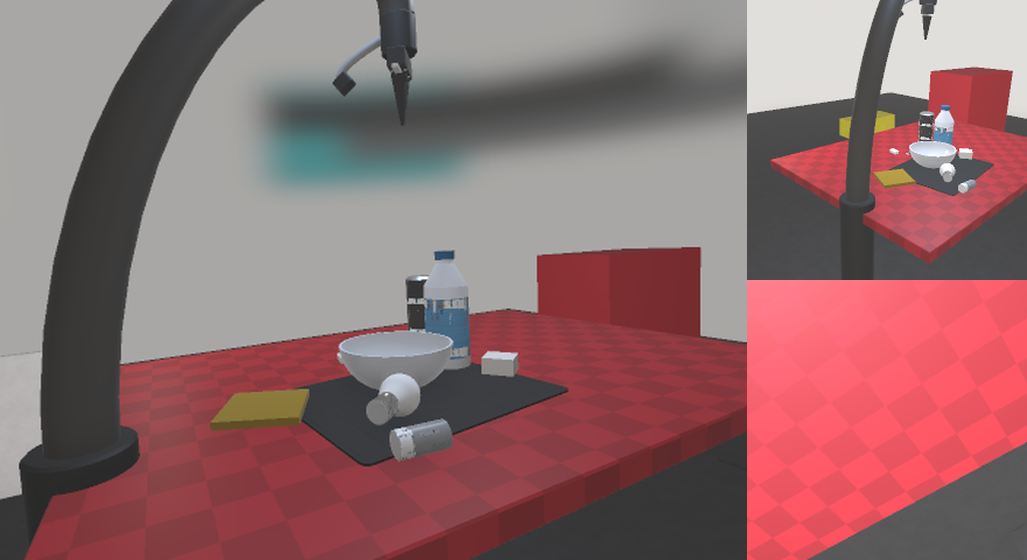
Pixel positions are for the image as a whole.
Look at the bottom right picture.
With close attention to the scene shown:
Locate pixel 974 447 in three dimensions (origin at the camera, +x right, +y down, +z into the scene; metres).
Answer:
(0.098, 0.033, 0.662)

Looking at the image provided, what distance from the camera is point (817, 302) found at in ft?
1.628

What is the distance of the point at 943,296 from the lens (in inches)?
20.90

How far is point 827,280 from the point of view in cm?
48.7

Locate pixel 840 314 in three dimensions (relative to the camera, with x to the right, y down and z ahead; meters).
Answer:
(-0.044, -0.101, 0.511)

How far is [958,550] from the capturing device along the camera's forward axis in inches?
86.84

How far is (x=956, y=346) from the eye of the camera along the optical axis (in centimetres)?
56.9

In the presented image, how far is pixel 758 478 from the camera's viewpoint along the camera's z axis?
1.982 feet

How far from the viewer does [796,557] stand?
0.706 metres

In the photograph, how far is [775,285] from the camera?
0.474 metres

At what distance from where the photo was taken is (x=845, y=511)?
0.675 metres
